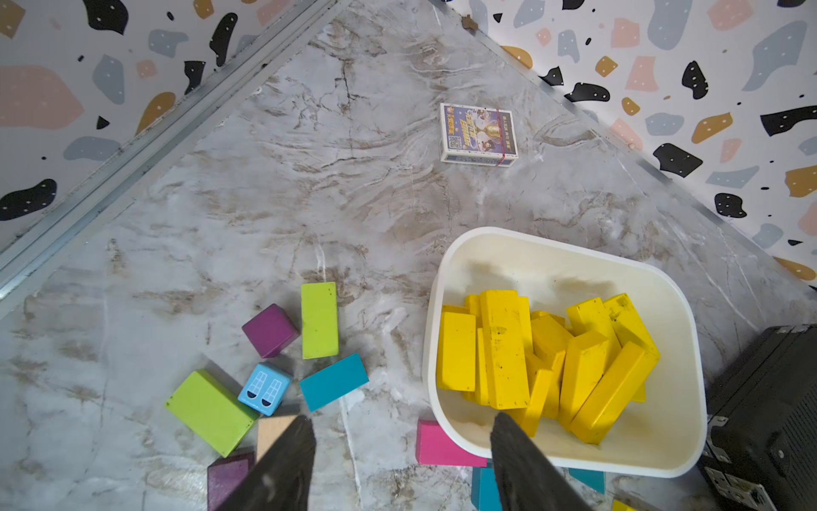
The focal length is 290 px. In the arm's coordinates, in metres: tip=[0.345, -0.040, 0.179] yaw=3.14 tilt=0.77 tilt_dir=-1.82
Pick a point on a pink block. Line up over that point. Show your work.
Pink block: at (438, 451)
Spot straight below the gripper: (363, 384)
Error right in the picture ≈ 0.065 m
Error up in the picture ≈ -0.052 m
Picture right, in the arm's axes = (cos(yaw), sin(yaw)) = (cos(3.14), sin(3.14)) = (-1.000, 0.002)
Picture up, in the arm's axes = (-sin(yaw), cos(yaw)) = (-0.002, -1.000)
Move = error right × picture right + error up × picture up = 0.065 × (-1.000, 0.002) + (-0.052) × (-0.002, -1.000) = (-0.065, 0.052) m
New position = tip + move = (0.345, -0.040) + (-0.065, 0.052) = (0.280, 0.012) m
Distance to move = √((-0.065)² + 0.052²) = 0.083 m
Lined up before the move (within 0.02 m)? 0.083 ≥ 0.02, so no
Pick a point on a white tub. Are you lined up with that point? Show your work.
White tub: at (653, 442)
Spot straight below the gripper: (363, 384)
Error right in the picture ≈ 0.250 m
Error up in the picture ≈ -0.049 m
Picture right, in the arm's axes = (cos(yaw), sin(yaw)) = (cos(3.14), sin(3.14)) = (-1.000, 0.002)
Picture up, in the arm's axes = (-sin(yaw), cos(yaw)) = (-0.002, -1.000)
Move = error right × picture right + error up × picture up = 0.250 × (-1.000, 0.002) + (-0.049) × (-0.002, -1.000) = (-0.250, 0.050) m
New position = tip + move = (0.345, -0.040) + (-0.250, 0.050) = (0.095, 0.010) m
Distance to move = √((-0.250)² + 0.050²) = 0.255 m
Lined up (within 0.02 m)? 0.255 ≥ 0.02, so no
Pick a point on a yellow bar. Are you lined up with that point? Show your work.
Yellow bar: at (600, 412)
Spot straight below the gripper: (363, 384)
Error right in the picture ≈ 0.200 m
Error up in the picture ≈ -0.025 m
Picture right, in the arm's axes = (cos(yaw), sin(yaw)) = (cos(3.14), sin(3.14)) = (-1.000, 0.002)
Picture up, in the arm's axes = (-sin(yaw), cos(yaw)) = (-0.002, -1.000)
Move = error right × picture right + error up × picture up = 0.200 × (-1.000, 0.002) + (-0.025) × (-0.002, -1.000) = (-0.200, 0.025) m
New position = tip + move = (0.345, -0.040) + (-0.200, 0.025) = (0.145, -0.015) m
Distance to move = √((-0.200)² + 0.025²) = 0.202 m
Lined up (within 0.02 m)? 0.202 ≥ 0.02, so no
